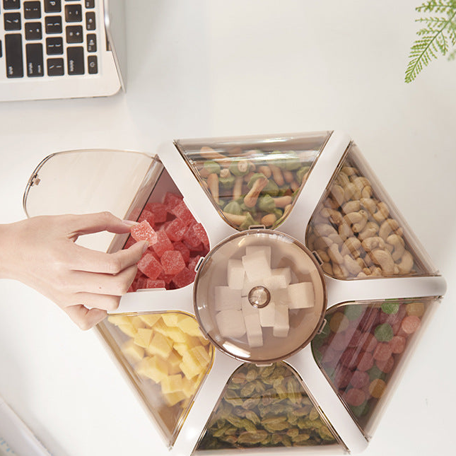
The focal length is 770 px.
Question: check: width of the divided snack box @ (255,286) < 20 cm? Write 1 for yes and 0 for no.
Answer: 0

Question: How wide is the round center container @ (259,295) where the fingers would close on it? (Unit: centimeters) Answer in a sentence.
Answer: I'd estimate 11.2 cm.

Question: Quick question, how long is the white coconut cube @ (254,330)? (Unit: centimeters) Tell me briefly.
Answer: Probably 2.8 cm.

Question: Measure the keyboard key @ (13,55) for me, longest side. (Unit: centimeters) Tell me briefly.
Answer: About 4.5 cm, I think.

